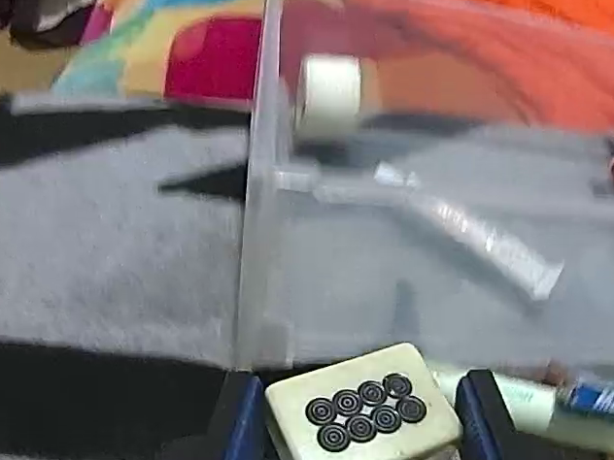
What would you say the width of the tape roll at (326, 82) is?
2.8cm
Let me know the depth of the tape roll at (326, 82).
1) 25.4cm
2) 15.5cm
1
